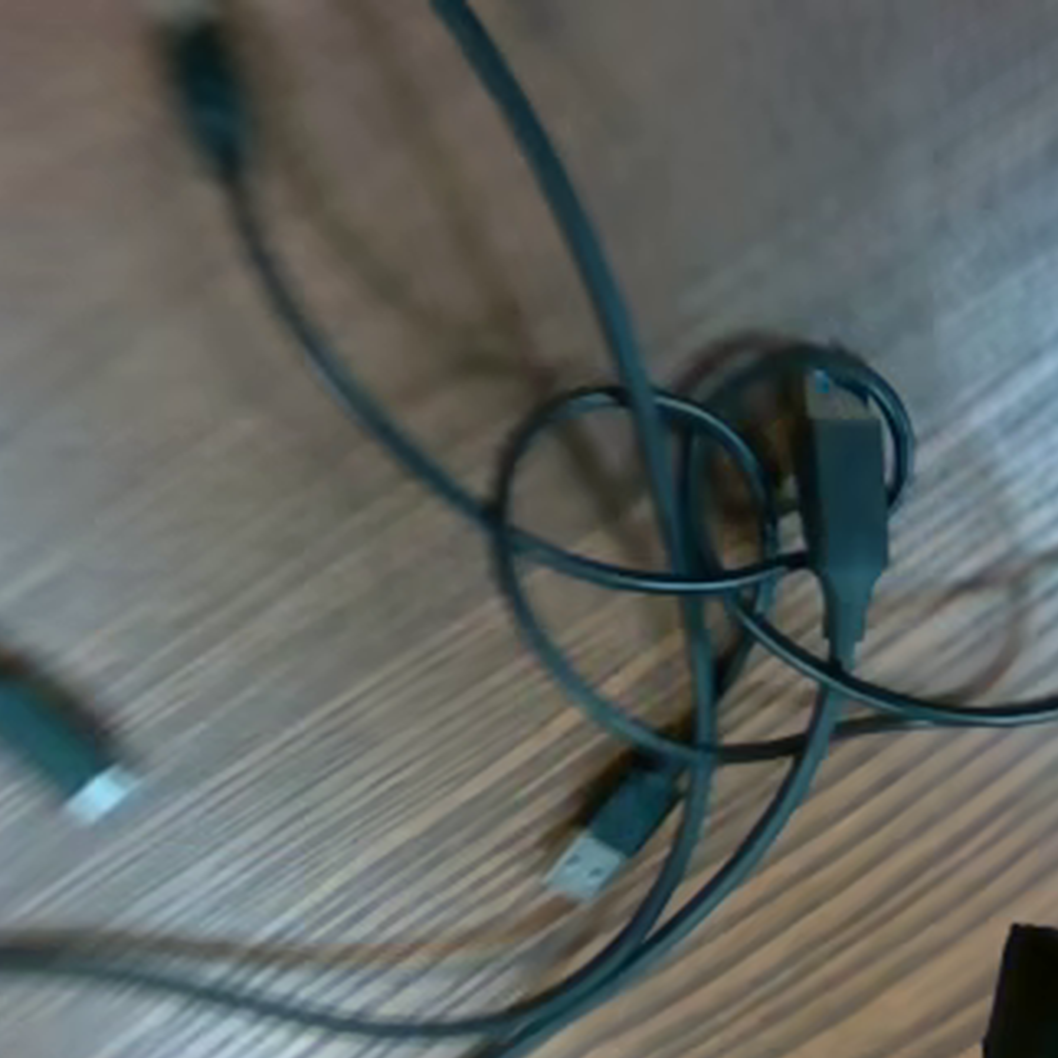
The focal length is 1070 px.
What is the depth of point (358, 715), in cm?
19.2
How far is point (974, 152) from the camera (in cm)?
17.7
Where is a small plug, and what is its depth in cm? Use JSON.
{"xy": [633, 807], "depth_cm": 20.8}
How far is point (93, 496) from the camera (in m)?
0.172
